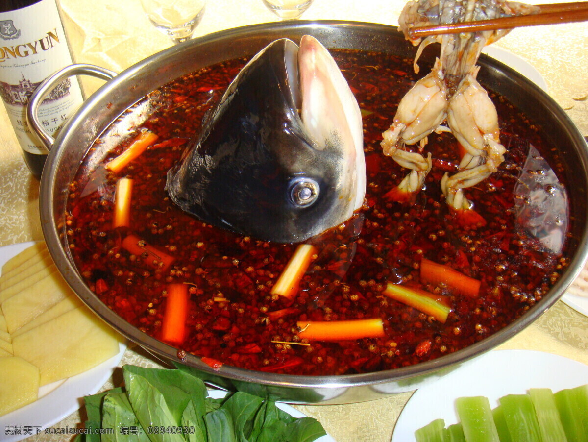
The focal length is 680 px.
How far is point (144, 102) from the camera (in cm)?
64.4
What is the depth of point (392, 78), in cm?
66.5
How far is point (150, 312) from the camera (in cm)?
49.6
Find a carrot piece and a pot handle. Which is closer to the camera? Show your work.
Carrot piece: pixel (341, 330), depth ≈ 48.2 cm
Pot handle: pixel (50, 87), depth ≈ 54.2 cm
Comparison: 48.2 < 54.2
Closer to the camera: carrot piece
